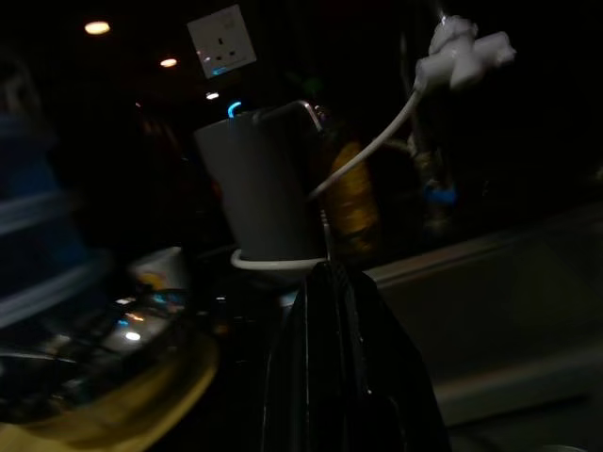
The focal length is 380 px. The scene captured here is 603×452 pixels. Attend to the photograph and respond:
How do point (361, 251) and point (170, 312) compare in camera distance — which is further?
point (361, 251)

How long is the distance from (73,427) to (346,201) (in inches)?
16.52

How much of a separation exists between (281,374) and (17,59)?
2.081 ft

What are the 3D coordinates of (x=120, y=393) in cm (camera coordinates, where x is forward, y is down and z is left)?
(28.7, 13.4, 13.7)

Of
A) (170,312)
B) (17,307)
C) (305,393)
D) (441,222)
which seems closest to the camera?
(305,393)

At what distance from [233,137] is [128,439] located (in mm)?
336

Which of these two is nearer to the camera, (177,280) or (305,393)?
(305,393)

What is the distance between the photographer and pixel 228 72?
1.863 ft

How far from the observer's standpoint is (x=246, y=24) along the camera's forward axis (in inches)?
21.74

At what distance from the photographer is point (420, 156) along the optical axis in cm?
54.0

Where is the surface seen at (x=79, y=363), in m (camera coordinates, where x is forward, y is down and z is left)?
(0.303, 0.117, 0.177)

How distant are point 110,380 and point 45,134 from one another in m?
0.376

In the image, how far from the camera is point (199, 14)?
55.0cm

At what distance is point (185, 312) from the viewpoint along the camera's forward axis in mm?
342

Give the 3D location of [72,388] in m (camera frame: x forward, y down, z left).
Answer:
(0.271, 0.123, 0.164)

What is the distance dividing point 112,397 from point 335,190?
39.1 centimetres

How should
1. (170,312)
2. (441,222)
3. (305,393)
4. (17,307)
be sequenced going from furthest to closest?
1. (441,222)
2. (17,307)
3. (170,312)
4. (305,393)

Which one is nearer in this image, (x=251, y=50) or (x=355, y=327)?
(x=355, y=327)

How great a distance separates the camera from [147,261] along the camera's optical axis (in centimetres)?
59.7

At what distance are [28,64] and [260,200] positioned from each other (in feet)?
1.234

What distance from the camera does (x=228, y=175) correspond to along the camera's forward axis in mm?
501

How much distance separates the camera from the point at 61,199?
0.492 meters

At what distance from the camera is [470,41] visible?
0.352 m
